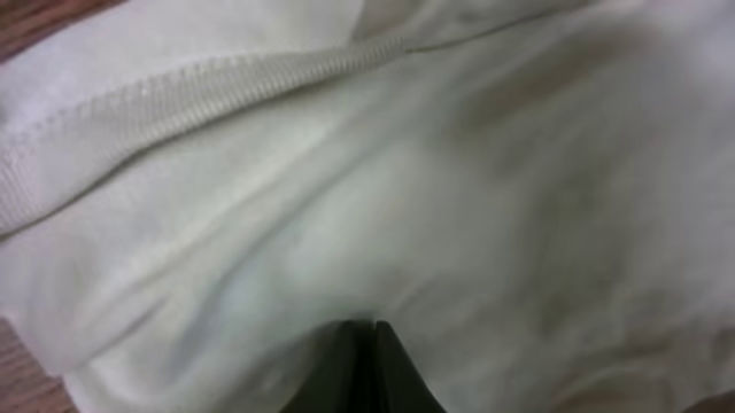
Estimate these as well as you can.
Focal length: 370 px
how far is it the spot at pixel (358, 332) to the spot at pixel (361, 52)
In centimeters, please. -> 7.0 cm
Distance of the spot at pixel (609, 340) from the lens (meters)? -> 0.120 m
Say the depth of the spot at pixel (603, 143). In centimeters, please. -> 11.3 cm
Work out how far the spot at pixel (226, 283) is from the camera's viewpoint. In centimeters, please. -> 8.9 cm
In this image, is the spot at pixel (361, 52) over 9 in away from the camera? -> No
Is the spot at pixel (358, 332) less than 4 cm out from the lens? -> No
